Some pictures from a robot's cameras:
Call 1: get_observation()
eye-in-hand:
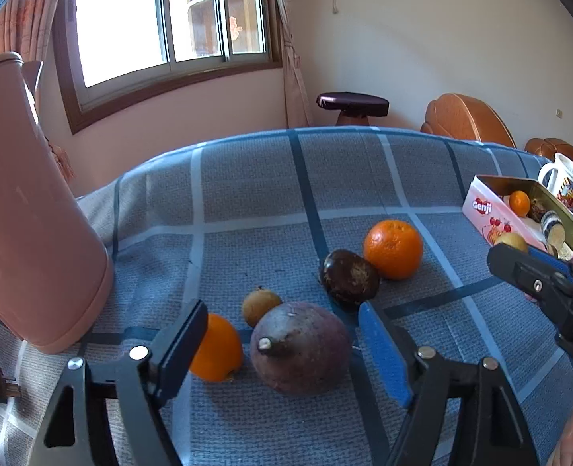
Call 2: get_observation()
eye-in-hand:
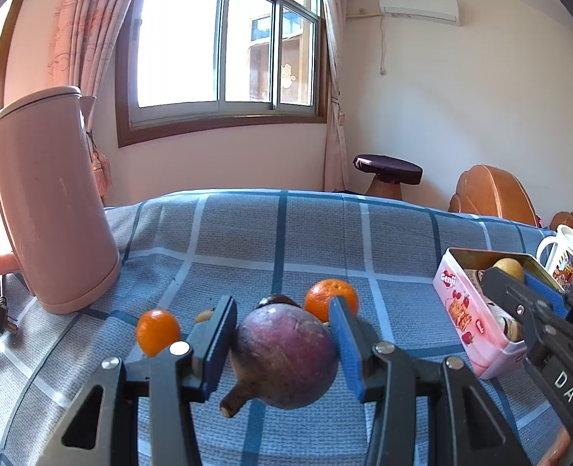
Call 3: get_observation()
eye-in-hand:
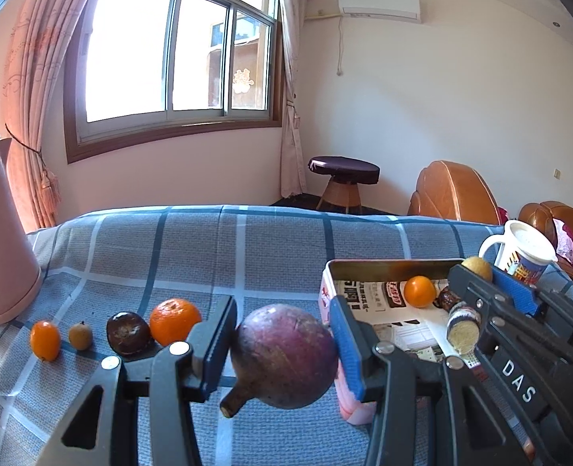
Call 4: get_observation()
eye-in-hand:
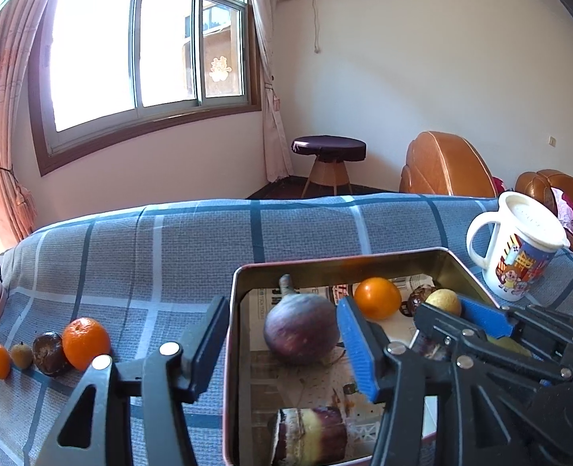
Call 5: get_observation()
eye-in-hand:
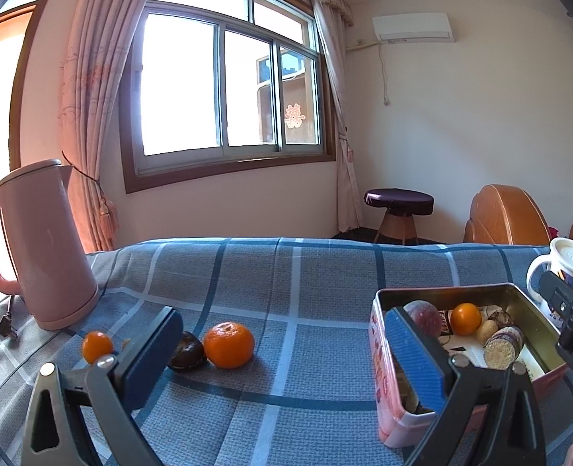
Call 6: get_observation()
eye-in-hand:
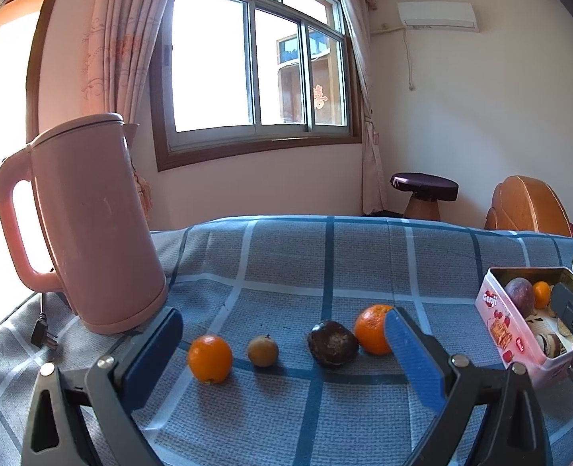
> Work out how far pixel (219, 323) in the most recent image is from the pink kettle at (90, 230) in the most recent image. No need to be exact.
About 16 cm.
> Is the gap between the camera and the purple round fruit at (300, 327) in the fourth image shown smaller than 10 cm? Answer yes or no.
No.
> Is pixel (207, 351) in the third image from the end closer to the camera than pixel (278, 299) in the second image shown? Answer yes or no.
Yes.
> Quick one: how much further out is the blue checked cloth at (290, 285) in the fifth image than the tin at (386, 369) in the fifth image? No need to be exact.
About 14 cm.
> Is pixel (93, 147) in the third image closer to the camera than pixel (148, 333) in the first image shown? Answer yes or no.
No.
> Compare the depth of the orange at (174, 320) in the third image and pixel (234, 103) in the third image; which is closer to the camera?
The orange at (174, 320) in the third image.
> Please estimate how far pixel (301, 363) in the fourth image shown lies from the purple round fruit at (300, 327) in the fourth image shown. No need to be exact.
About 3 cm.
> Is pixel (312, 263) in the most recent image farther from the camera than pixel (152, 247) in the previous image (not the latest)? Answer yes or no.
No.
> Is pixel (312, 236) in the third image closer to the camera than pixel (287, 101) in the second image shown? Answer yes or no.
Yes.
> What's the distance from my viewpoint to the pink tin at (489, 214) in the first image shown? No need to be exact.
About 19 cm.
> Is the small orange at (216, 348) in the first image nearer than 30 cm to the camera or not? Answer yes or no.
Yes.
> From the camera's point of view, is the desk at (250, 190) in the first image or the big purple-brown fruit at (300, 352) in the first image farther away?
The desk.
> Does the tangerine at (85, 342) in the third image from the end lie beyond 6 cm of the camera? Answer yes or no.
Yes.
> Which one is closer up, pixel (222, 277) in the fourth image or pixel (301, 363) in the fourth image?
Pixel (301, 363) in the fourth image.
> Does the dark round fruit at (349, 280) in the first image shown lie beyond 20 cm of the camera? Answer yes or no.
No.
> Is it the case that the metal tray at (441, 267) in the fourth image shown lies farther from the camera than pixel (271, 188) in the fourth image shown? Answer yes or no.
No.
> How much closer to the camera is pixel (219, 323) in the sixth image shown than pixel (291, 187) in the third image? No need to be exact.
219 cm.
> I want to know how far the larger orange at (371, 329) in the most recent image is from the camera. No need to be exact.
About 18 cm.
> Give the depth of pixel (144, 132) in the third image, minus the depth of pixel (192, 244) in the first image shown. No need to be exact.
78 cm.
